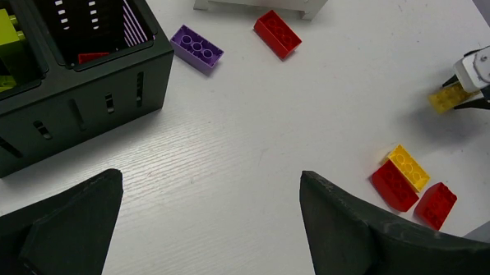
[request] Want the yellow lego at column 409, row 167 closer to the image centre? Push it from which side, left or right? Format: JSON
[reply] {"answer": "right"}
[request] A tool is carried from the red lego at column 280, row 38 straight over to the lime green lego at column 1, row 84. Does it head left or right in the picture? Format: JSON
[reply] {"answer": "left"}
[request] If the red lego at column 280, row 38 started tipping sideways toward the yellow lego at column 409, row 167, which side of the red lego at column 280, row 38, left or right as the camera sees it, would need a brace? Format: JSON
[reply] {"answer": "right"}
[request] If this photo were printed mirror-reversed across a two-page spread, which page would the lime green lego at column 1, row 84 be on, right or left? Format: JSON
[reply] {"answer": "right"}
